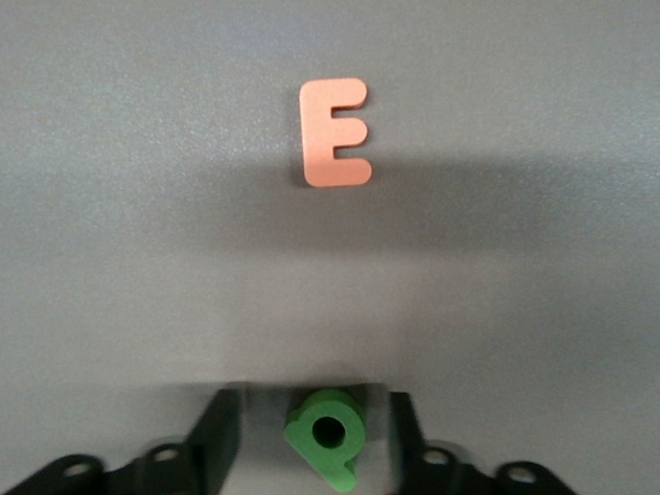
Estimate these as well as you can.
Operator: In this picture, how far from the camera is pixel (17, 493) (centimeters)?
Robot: 10.6 centimeters
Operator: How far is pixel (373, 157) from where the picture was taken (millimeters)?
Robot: 148 millimeters
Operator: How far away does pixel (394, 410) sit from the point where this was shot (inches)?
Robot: 5.7 inches
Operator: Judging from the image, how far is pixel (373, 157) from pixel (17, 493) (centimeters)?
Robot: 12.6 centimeters
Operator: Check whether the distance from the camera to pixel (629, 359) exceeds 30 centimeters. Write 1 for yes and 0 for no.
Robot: 0
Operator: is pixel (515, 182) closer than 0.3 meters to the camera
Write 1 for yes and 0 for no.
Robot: 1
